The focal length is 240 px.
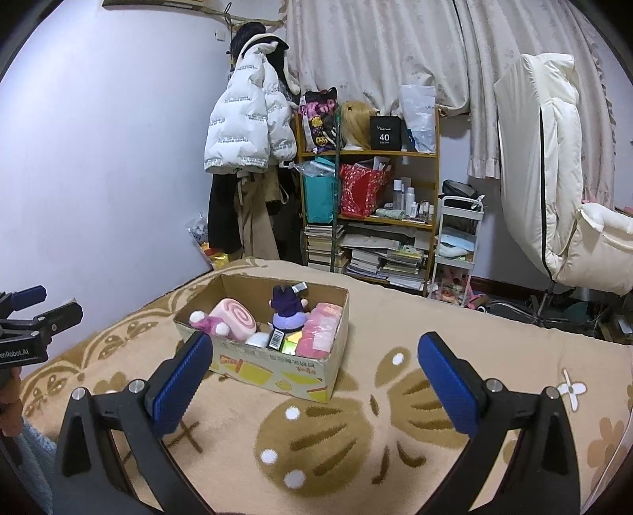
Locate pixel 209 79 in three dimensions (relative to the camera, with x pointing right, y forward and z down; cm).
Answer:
(-68.0, 112.9, -117.4)

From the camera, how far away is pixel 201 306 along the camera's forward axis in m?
0.391

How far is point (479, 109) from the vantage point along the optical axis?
769 millimetres

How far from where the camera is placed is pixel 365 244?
1.227 m

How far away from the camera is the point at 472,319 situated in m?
0.448

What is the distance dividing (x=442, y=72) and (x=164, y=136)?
1.494 meters

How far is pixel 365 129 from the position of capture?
102.5 cm

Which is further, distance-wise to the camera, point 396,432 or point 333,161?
point 333,161

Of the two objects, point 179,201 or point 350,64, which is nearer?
point 350,64

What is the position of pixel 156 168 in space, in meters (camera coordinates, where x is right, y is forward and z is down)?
(-0.871, 1.059, -0.515)

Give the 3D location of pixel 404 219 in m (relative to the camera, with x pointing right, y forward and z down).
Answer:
(0.422, 1.093, -0.207)

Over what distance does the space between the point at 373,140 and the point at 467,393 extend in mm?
1151

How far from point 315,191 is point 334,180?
110 mm

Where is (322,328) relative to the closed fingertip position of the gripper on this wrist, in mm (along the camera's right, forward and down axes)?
(9, 204, 54)

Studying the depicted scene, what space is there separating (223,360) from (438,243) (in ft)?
3.253

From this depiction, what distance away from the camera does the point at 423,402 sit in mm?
291

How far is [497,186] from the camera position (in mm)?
969

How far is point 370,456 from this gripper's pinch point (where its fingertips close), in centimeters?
23.8

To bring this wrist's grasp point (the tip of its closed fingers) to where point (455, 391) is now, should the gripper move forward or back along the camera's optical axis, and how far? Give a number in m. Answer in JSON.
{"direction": "back", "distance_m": 0.062}

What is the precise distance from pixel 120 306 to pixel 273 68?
153.7 cm

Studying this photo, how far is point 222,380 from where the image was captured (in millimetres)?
351

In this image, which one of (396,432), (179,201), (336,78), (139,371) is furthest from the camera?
(179,201)

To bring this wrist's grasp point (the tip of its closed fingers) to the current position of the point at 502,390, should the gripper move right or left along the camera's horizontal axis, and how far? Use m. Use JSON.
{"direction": "right", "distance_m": 0.062}

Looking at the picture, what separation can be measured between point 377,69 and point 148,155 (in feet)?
4.253

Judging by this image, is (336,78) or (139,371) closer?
(139,371)

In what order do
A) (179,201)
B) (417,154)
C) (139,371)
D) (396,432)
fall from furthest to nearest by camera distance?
(179,201)
(417,154)
(139,371)
(396,432)

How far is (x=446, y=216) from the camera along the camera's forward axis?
1.125m
